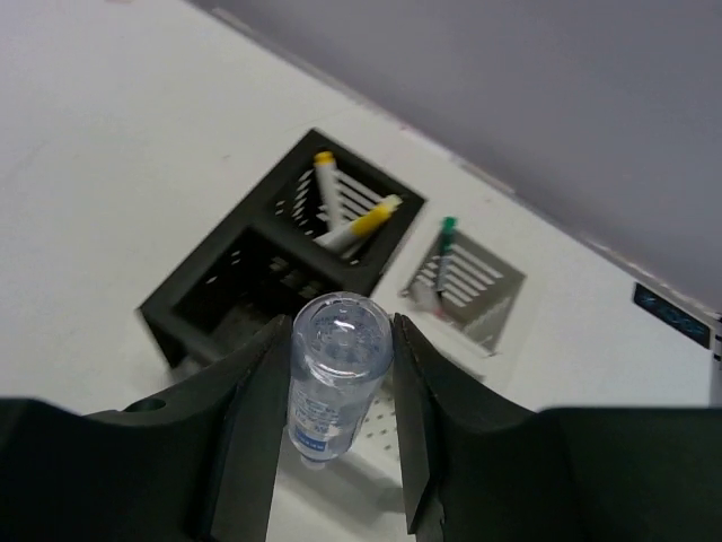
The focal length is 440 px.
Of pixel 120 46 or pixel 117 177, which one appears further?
pixel 120 46

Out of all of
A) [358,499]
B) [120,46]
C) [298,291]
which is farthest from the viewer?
[120,46]

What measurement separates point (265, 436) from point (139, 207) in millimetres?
382

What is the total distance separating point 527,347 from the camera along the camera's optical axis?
1.503ft

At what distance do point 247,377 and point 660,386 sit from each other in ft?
1.745

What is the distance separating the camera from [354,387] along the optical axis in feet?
0.447

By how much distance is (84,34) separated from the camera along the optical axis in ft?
1.610

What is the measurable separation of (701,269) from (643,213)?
4.17 inches

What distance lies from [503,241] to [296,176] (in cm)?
28.5

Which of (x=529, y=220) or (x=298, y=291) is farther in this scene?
(x=529, y=220)

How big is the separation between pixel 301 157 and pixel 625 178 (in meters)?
0.380

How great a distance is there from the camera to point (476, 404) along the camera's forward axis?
0.078 metres

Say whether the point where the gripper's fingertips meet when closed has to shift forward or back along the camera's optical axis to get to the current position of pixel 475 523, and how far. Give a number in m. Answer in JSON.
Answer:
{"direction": "back", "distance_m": 0.093}

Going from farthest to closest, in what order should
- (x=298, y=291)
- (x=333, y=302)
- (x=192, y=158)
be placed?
(x=192, y=158) > (x=298, y=291) > (x=333, y=302)

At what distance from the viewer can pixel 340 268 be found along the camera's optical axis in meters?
0.295

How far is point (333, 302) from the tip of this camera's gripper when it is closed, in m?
0.016

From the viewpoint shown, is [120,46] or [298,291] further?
[120,46]

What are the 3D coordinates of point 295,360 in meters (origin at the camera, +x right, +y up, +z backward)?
(-0.020, -0.025, -0.135)

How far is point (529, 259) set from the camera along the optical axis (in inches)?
20.09

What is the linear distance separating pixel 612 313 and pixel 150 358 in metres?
0.486

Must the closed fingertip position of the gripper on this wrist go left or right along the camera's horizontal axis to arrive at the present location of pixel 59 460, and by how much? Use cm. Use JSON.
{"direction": "left", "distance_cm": 2.0}

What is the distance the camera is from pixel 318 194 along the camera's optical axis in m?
0.382

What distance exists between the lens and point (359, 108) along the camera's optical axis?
1.798 ft

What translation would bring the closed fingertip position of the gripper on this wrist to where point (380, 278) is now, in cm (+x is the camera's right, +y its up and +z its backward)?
(2.0, 1.6, -15.5)

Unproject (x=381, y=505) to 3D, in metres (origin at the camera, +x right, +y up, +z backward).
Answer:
(0.017, -0.185, -0.358)

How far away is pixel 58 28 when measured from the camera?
485 mm

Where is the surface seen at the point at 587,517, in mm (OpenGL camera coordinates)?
(16, -17, -30)
